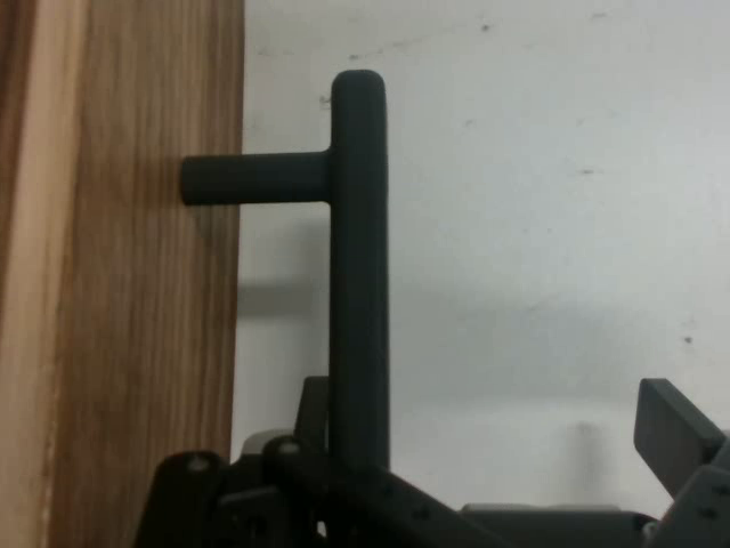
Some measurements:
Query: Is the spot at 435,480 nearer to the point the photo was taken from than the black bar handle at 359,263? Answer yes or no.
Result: No
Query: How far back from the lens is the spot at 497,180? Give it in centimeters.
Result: The depth is 24.6 centimeters.
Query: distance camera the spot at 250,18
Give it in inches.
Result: It's 10.8 inches away.
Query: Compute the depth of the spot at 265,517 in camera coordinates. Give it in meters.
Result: 0.119 meters from the camera.
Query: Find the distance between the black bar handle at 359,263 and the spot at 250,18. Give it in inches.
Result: Just about 6.3 inches.
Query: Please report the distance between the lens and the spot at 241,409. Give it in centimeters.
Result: That's 24.1 centimeters.
